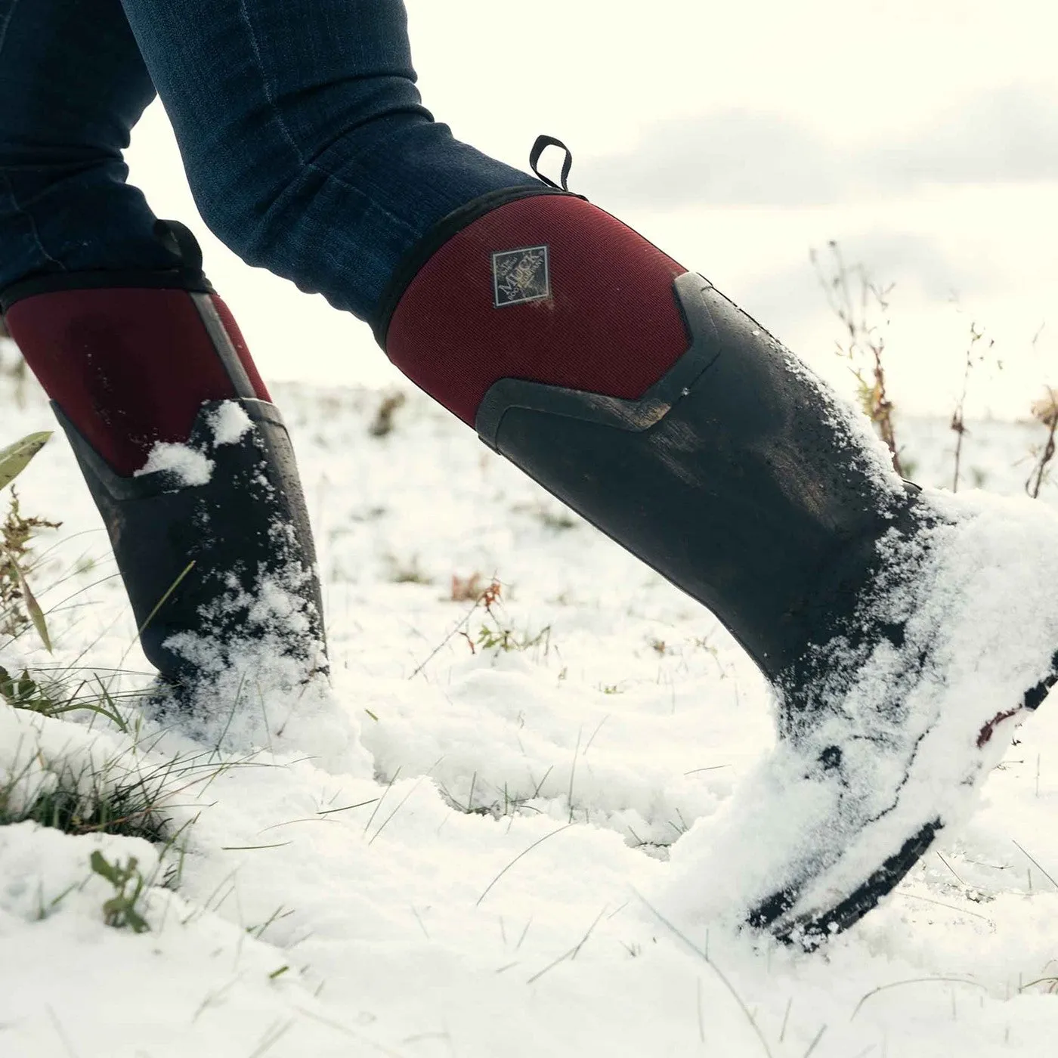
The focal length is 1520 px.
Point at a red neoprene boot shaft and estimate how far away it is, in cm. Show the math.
Pixel: (539, 307)
Opposite edges: (389, 324), (671, 290)
Apparent size = √((671 − 389)² + (324 − 290)²) = 284 px
Actual size ≈ 15.7 cm
Depth = focal length × actual size / apparent size = 1520 × 15.7 / 284 = 84.0 cm
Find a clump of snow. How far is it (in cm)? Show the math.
Pixel: (177, 463)
Opposite edges: (147, 457), (211, 470)
Apparent size = √((211 − 147)² + (470 − 457)²) = 65 px
Actual size ≈ 4.5 cm
Depth = focal length × actual size / apparent size = 1520 × 4.5 / 65 = 105.2 cm
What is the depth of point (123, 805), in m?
0.823
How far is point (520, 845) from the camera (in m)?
0.921
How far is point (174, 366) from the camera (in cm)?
104.1
